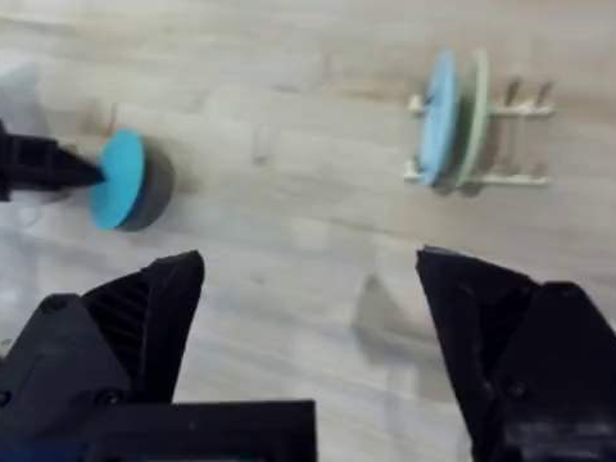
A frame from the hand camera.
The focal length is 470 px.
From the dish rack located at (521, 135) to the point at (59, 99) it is 542 mm.
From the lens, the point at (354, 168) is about 480 mm away.
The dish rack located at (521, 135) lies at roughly 441 mm from the camera.
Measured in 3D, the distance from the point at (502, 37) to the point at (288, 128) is 233 mm.
